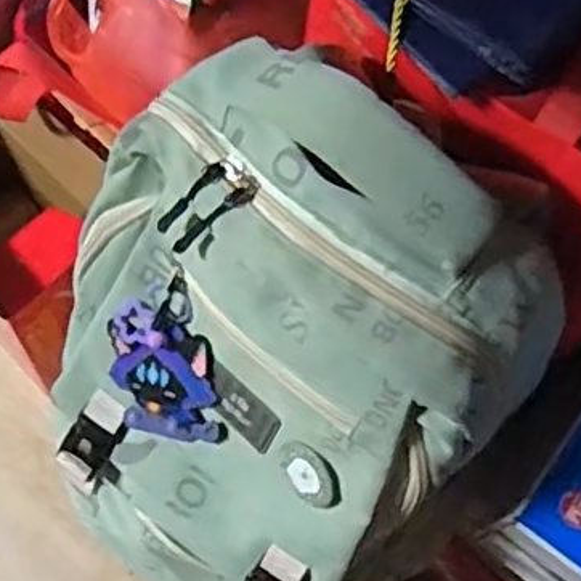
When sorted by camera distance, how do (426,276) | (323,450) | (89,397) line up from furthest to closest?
(89,397)
(323,450)
(426,276)

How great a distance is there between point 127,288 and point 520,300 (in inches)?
9.76

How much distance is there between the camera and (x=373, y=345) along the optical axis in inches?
18.06

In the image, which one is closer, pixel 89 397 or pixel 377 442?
pixel 377 442

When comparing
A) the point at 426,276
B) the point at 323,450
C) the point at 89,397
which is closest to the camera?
the point at 426,276

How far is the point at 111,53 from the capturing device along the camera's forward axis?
66.4 cm

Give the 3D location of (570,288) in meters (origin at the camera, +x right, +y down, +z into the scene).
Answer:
(0.180, -0.002, 0.597)

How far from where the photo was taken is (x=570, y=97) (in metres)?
0.50

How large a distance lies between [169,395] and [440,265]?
0.729ft

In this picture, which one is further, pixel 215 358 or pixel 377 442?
pixel 215 358

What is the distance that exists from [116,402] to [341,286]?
0.713ft

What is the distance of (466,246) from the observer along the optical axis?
1.472 ft

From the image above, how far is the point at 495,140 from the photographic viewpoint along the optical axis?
50.7 cm

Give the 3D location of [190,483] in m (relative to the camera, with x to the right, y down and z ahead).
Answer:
(-0.068, 0.129, 0.601)

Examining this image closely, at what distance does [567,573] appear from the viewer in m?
0.60

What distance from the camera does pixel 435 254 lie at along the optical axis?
1.472 feet

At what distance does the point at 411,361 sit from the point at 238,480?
0.599 ft

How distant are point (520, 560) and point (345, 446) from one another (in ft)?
0.78

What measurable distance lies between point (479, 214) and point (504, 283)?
0.04 metres

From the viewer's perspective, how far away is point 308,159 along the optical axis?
0.46 m

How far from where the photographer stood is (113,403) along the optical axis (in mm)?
607

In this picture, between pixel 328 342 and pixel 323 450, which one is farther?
pixel 323 450

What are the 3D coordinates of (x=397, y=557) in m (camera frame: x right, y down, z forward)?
(0.080, 0.202, 0.692)
